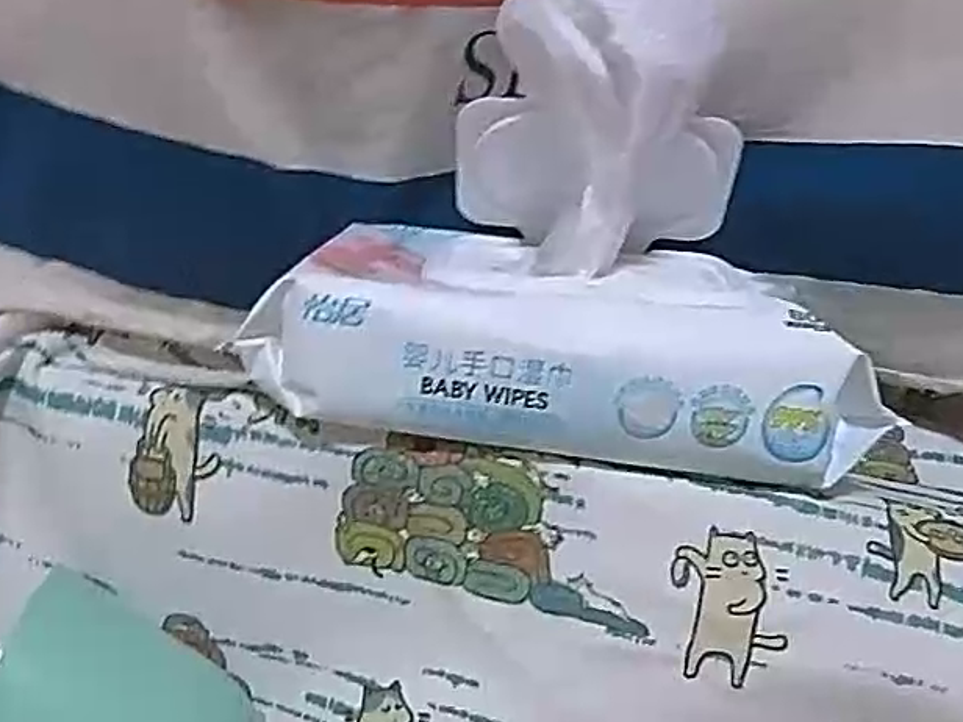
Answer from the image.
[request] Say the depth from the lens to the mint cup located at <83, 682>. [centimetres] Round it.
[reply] That's 26 cm.
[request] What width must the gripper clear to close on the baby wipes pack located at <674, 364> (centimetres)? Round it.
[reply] About 6 cm across.
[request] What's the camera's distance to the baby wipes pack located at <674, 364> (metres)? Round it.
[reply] Its depth is about 0.30 m.
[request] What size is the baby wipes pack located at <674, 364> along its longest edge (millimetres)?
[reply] close to 205 mm
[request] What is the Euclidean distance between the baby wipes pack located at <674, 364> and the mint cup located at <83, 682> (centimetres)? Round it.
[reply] Around 21 cm, point to point.
